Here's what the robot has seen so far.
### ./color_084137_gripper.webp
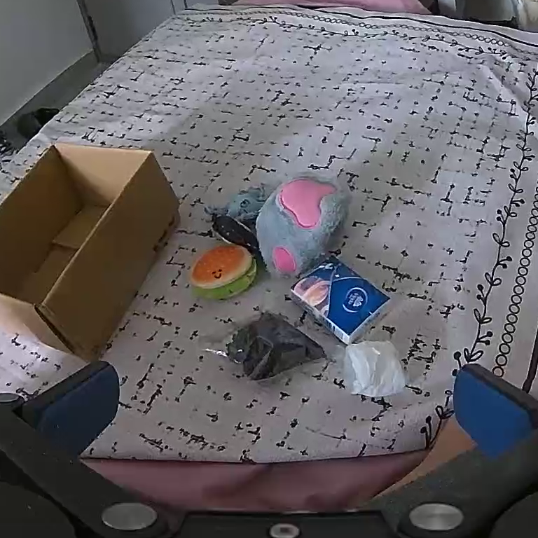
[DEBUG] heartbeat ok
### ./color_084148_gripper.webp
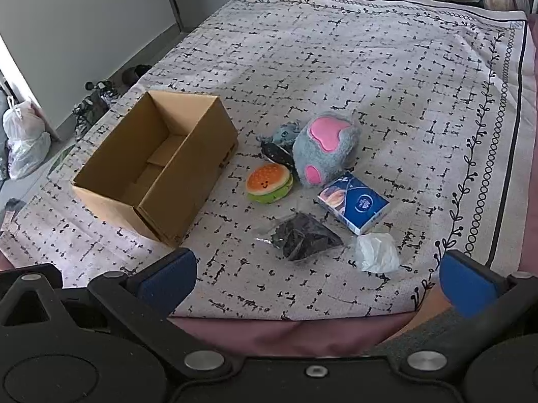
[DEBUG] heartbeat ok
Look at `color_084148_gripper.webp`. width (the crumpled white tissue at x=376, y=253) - 1.9 inches
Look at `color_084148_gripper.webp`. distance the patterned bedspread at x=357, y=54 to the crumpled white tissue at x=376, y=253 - 16.9 inches
